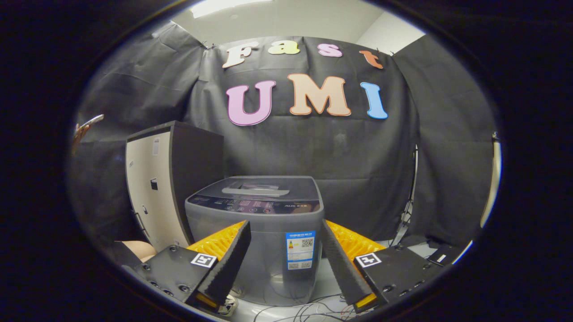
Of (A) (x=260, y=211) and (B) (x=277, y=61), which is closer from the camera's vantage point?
(A) (x=260, y=211)

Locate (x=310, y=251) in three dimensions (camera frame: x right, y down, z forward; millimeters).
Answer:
(47, 227, 289)

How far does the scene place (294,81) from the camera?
0.669 metres

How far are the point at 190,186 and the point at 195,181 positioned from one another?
34 mm

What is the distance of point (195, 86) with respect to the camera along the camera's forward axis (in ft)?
2.250

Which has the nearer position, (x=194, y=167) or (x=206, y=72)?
(x=194, y=167)

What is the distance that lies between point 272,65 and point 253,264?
42.30 inches

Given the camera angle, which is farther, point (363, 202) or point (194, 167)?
point (363, 202)

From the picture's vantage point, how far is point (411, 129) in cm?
74.1

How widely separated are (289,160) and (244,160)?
0.779 ft

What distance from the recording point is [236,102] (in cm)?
72.0

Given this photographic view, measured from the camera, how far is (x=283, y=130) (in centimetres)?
72.0

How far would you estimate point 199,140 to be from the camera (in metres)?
0.420

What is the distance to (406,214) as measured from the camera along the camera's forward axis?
2.774 ft

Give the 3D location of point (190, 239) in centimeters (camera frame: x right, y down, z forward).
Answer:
(-31.0, 25.8, 32.2)

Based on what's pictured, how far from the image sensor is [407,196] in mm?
785

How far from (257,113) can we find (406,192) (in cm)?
113.1
